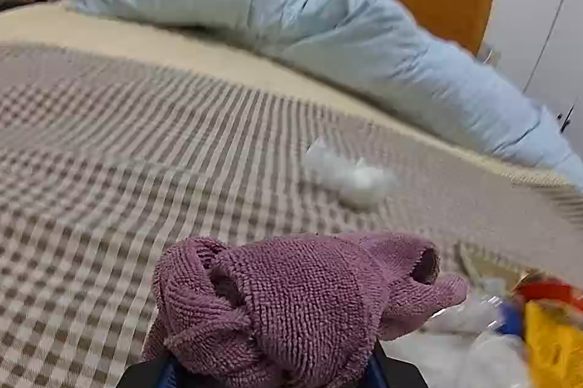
Query: Supposing the image were spun a quarter turn four times, would the white crumpled wad lie to the left or right of the yellow wrapper at (x=558, y=368)?
1. right
2. left
Result: 2
Query: If the orange-red wrapper at (x=574, y=297) is pushed straight away from the white crumpled wad, which way does the orange-red wrapper at (x=574, y=297) slide in the image, right or left?
1. left
2. right
Result: 2
Query: Suppose the lens faces south horizontally: is the yellow wrapper at (x=558, y=368) more to the east or west of the image centre?
1. east
2. west
Result: 2
Query: For an observer way out past the yellow wrapper at (x=558, y=368) and the white crumpled wad, facing the camera, which would be the foreground object, the yellow wrapper at (x=558, y=368) or the white crumpled wad?
1. the white crumpled wad
2. the yellow wrapper
Result: 1
